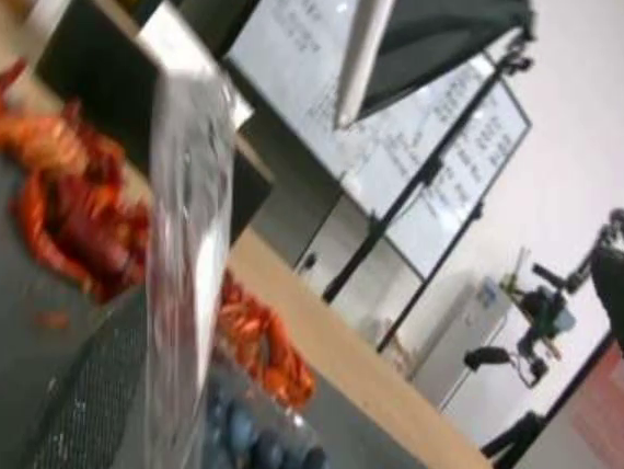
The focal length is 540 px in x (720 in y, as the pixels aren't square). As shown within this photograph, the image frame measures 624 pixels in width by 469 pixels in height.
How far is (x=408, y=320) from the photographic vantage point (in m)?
3.129

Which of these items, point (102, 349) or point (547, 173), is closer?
point (102, 349)

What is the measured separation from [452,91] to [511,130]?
1.434 ft

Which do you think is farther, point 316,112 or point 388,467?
point 316,112

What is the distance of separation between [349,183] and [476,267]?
0.990 meters

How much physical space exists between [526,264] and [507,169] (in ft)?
1.618

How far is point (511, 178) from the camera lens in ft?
9.866

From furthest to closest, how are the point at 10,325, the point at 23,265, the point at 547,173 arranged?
the point at 547,173, the point at 23,265, the point at 10,325

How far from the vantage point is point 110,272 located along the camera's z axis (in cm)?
30.8

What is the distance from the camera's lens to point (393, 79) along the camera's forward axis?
1.012m

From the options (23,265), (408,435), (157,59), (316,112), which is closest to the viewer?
(23,265)

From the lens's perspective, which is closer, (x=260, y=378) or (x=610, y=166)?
(x=260, y=378)

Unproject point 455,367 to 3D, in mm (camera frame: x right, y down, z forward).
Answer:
(871, 600, 3178)

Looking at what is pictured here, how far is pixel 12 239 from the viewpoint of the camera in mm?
282

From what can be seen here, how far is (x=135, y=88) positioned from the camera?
0.496m

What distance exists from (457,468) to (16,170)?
61.2cm

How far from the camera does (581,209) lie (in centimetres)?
315.5

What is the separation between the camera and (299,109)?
247.2 centimetres

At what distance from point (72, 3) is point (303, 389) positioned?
316mm

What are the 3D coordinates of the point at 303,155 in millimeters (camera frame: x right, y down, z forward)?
(-39, -307, 2740)

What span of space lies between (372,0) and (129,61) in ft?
1.796

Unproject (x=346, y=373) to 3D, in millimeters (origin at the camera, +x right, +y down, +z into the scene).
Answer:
(41, 121, 620)

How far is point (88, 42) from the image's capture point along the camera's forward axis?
0.471 m
